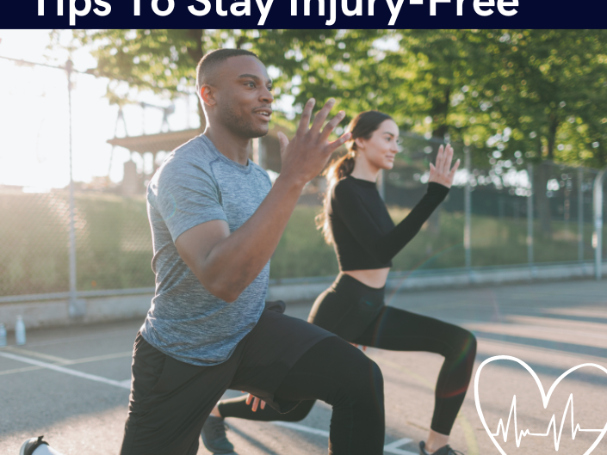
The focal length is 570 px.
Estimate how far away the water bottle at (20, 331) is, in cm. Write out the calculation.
Edges: (19, 314), (21, 344)
Actual span: about 38.0 cm
Apparent span = sqrt((21 - 19)^2 + (344 - 314)^2) = 30 px
Depth = focal length * actual span / apparent span = 570 * 38.0 / 30 = 722.0 cm
